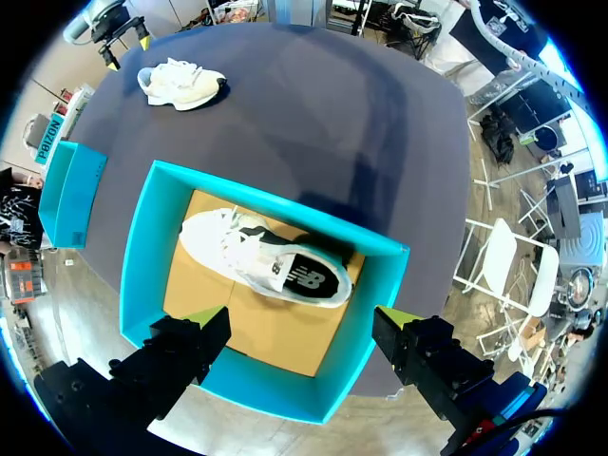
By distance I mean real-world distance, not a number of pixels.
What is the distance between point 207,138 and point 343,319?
0.464 meters

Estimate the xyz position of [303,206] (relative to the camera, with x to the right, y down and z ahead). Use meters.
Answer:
(0.001, -0.029, 0.222)

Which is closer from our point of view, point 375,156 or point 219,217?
point 219,217

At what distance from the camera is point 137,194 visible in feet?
1.179

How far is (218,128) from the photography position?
0.370m

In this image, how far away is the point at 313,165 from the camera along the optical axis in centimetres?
36.8

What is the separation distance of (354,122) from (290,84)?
0.596ft

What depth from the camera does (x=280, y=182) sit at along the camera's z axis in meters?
0.365

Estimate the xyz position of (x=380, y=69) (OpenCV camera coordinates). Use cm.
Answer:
(21.7, -45.4, 39.0)

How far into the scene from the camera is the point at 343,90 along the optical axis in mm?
382

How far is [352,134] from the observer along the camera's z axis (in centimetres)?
37.4

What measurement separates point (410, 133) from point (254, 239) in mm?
415

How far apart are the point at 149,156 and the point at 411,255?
2.115ft

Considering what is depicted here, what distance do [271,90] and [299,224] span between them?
332 mm

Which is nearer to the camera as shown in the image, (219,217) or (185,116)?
(219,217)

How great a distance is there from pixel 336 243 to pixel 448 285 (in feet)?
0.967

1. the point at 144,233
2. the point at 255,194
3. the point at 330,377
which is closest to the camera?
the point at 255,194

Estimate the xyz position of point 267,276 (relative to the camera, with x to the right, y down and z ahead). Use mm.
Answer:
(-44, 56, 248)

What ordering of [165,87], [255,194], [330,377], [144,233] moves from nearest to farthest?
[255,194]
[144,233]
[330,377]
[165,87]

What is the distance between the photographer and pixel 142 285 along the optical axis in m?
0.259

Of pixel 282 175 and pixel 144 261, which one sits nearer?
pixel 144 261

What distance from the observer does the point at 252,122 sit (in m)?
0.372

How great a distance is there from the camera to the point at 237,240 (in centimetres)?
27.3
